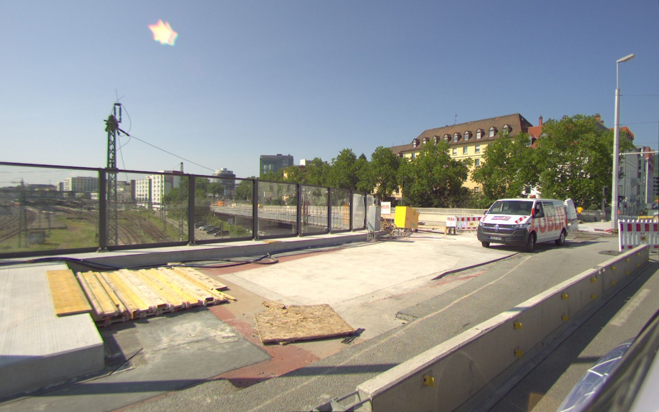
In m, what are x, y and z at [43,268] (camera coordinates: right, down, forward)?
(-4.90, 1.11, 5.92)

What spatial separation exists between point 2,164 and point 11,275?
2519mm

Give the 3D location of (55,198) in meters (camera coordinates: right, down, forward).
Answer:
(-5.67, -0.06, 7.15)

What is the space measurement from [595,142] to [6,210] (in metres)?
62.7

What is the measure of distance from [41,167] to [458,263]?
1010 cm

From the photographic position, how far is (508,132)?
212ft

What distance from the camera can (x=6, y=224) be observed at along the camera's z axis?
262 inches

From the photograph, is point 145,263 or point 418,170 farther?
point 418,170

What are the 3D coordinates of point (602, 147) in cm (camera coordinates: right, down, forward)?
(4008, -759, 4925)

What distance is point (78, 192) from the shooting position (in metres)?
7.46

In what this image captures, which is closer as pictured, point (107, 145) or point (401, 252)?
point (401, 252)

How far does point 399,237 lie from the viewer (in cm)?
1607

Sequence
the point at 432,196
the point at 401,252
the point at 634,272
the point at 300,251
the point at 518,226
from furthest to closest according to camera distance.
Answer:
the point at 432,196 > the point at 518,226 > the point at 401,252 > the point at 300,251 > the point at 634,272

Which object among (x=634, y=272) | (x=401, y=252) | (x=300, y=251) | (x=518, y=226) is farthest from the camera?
(x=518, y=226)

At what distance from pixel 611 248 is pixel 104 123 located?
23041mm

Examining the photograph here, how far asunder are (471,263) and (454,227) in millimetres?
13029

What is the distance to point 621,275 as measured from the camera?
6450 mm

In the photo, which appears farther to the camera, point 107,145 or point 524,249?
point 107,145

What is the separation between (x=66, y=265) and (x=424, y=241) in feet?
39.7

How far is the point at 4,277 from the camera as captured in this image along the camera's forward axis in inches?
208

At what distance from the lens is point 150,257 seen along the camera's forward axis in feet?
25.3

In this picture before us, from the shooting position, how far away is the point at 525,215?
498 inches

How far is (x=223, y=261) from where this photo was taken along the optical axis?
27.5 ft
